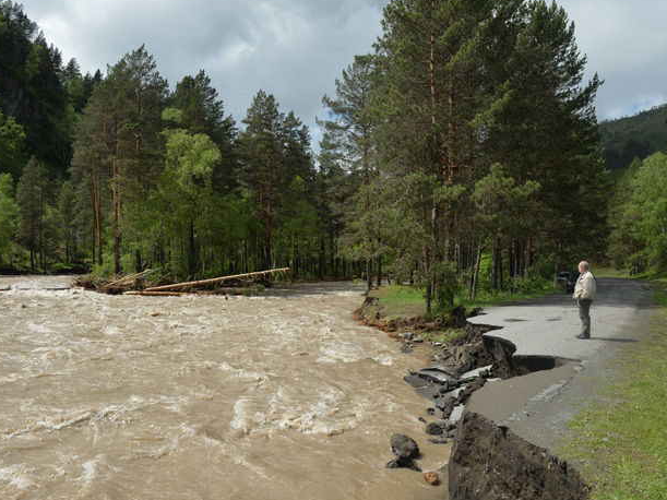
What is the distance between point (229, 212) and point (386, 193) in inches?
864

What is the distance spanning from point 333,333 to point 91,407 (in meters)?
8.97

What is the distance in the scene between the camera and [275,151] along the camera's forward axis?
35.9 metres

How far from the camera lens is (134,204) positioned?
29908 mm

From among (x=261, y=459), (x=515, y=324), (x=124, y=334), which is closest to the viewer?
(x=261, y=459)

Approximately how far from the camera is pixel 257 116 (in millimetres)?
35069

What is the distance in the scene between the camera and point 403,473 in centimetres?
541

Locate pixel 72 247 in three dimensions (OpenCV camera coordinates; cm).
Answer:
(-4838, -53, 6829)

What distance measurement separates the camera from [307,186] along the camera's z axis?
175 feet

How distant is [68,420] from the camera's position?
6.62 meters

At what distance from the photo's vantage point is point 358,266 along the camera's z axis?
194 feet

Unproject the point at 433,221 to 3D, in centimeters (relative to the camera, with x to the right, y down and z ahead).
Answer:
(417, -120, 1519)

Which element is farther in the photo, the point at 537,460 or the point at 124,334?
the point at 124,334

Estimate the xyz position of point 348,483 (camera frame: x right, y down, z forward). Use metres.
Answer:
(0.21, 3.25, 5.16)

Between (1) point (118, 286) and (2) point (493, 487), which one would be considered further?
(1) point (118, 286)

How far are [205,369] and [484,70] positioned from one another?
17.4 meters

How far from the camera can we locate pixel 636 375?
6311 mm

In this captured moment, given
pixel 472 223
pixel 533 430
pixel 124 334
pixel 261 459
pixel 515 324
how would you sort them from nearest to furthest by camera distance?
pixel 533 430
pixel 261 459
pixel 515 324
pixel 124 334
pixel 472 223

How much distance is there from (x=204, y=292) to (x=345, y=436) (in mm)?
23915

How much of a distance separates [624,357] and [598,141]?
26278mm

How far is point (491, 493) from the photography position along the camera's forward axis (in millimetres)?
4003

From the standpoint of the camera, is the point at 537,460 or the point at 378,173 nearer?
the point at 537,460

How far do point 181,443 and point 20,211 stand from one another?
62.1 metres
